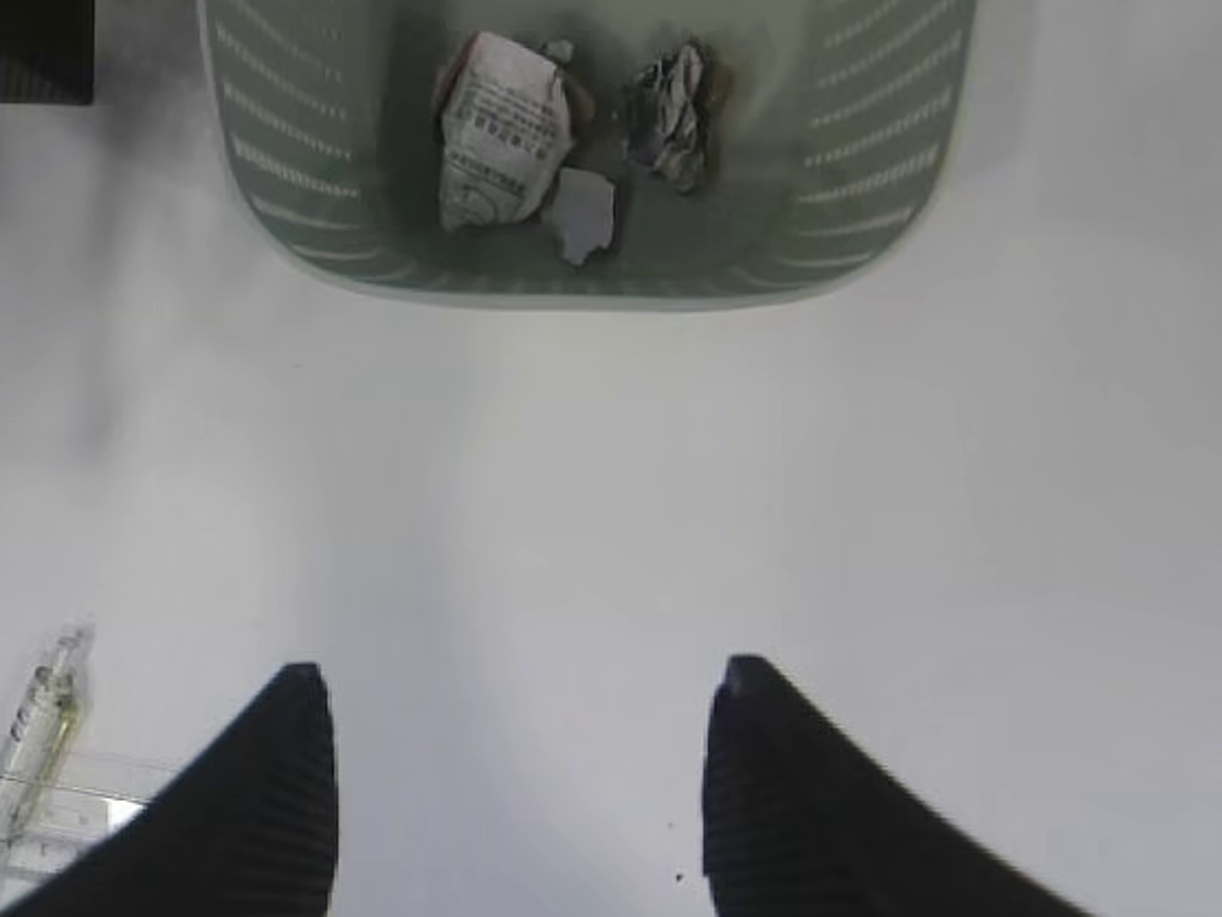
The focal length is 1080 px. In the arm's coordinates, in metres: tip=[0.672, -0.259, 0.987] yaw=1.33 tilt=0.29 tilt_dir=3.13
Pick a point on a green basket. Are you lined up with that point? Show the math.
Green basket: at (326, 64)
Going straight down, the gripper lands at: (544, 459)
Offset right in the picture ≈ -0.058 m
Offset up in the picture ≈ 0.106 m
Picture right, in the arm's axes = (cos(yaw), sin(yaw)) = (cos(1.33), sin(1.33)) = (0.238, 0.971)
Picture up, in the arm's axes = (-sin(yaw), cos(yaw)) = (-0.971, 0.238)
Move = offset right · picture right + offset up · picture up = -0.058 · (0.238, 0.971) + 0.106 · (-0.971, 0.238) = (-0.117, -0.031) m
Goal = tip + move = (0.672, -0.259) + (-0.117, -0.031) = (0.555, -0.290) m
Length of the move = √((-0.117)² + (-0.031)²) = 0.121 m
Lined up (within 0.02 m)? 0.121 ≥ 0.02, so no
